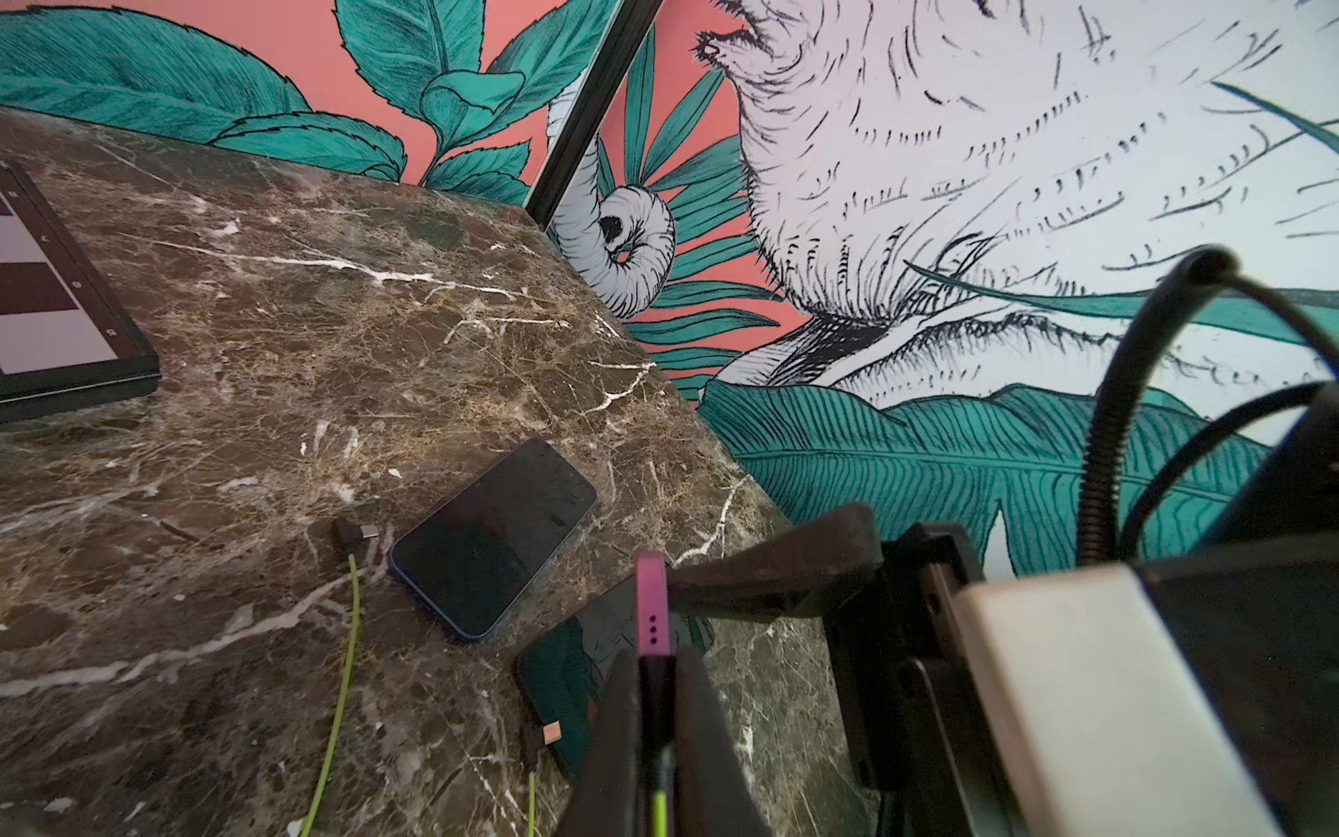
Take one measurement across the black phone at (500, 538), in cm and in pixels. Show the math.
True size ~ 7.1 cm
Opposite edges: (455, 495), (537, 573)
Size in the image = sqrt((537 - 455)**2 + (573 - 495)**2) = 113 px
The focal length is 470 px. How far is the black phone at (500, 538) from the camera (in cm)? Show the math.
Distance = focal length * true size / size in the image = 470 * 7.1 / 113 = 29.5 cm
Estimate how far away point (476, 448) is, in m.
0.35
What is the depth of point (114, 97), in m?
0.36
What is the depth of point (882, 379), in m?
0.54
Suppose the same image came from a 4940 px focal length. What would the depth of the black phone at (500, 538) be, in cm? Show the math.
Distance = focal length * true size / size in the image = 4940 * 7.1 / 113 = 310.4 cm
